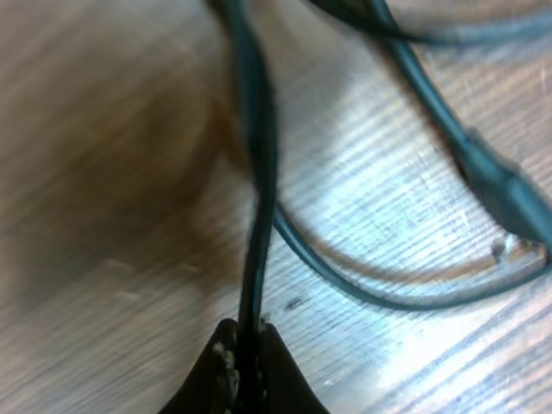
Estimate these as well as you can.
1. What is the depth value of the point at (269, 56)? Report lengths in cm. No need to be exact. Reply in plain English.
The point at (269, 56) is at a depth of 8 centimetres.
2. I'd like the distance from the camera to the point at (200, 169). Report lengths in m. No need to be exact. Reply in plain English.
In this image, the depth of the point at (200, 169) is roughly 0.09 metres.
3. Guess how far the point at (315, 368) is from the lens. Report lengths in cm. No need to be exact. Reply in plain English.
The distance between the lens and the point at (315, 368) is 12 centimetres.
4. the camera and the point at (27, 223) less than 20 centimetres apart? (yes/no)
Yes.
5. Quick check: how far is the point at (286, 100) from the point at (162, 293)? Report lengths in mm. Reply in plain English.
Taking depth into account, the point at (286, 100) and the point at (162, 293) are 63 millimetres apart.
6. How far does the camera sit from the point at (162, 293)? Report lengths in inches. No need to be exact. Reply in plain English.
The camera sees the point at (162, 293) at a depth of 4 inches.
